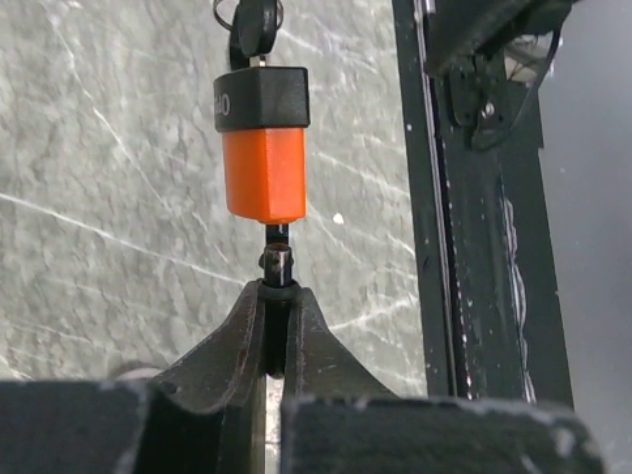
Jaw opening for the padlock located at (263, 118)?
About 2.3 centimeters.
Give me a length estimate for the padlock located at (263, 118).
About 4.1 centimeters.
